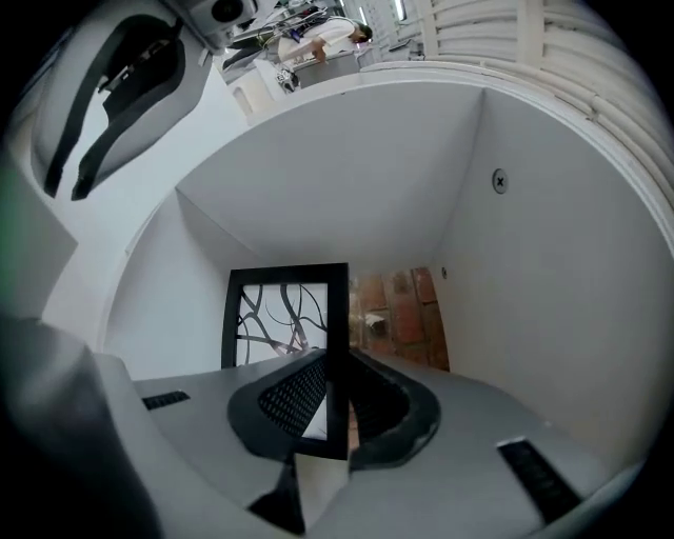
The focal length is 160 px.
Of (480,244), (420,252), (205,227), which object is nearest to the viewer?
(480,244)

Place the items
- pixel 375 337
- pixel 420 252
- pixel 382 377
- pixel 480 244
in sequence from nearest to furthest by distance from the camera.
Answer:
1. pixel 382 377
2. pixel 480 244
3. pixel 420 252
4. pixel 375 337

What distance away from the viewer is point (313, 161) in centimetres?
9.1

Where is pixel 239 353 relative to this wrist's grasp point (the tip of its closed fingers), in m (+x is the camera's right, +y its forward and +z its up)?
(-0.086, 0.021, -0.028)

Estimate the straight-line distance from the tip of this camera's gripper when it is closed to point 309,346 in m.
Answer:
0.024

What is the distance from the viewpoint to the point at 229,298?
0.139 metres

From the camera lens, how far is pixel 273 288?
13.6cm

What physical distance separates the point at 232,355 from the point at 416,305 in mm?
303

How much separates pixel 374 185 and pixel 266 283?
12.1 centimetres

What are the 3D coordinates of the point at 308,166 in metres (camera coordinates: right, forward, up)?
(-0.019, 0.094, 0.067)

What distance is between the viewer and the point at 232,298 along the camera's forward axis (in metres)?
0.139

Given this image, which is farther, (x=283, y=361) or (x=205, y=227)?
(x=205, y=227)

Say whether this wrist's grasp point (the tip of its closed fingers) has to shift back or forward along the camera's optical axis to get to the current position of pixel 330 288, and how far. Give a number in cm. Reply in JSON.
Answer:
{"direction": "forward", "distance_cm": 2.2}

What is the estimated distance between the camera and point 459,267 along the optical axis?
5.41 inches

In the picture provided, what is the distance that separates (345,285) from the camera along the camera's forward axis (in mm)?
128

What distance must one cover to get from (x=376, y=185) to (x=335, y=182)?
1.17 inches

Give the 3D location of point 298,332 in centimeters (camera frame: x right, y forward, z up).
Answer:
(-3.2, 12.4, -5.3)

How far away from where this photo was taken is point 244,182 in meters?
0.101

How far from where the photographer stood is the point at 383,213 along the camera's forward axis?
12.8 centimetres

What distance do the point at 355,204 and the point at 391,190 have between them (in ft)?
0.098

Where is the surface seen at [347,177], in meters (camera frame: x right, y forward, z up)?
(0.007, 0.101, 0.063)

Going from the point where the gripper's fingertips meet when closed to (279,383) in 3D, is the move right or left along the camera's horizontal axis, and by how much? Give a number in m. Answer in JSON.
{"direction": "left", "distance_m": 0.018}

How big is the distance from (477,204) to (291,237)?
16.6 centimetres

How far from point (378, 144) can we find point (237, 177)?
0.100 m

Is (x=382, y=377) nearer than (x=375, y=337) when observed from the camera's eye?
Yes

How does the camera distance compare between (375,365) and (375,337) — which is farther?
(375,337)

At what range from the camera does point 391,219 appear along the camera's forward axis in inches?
5.29
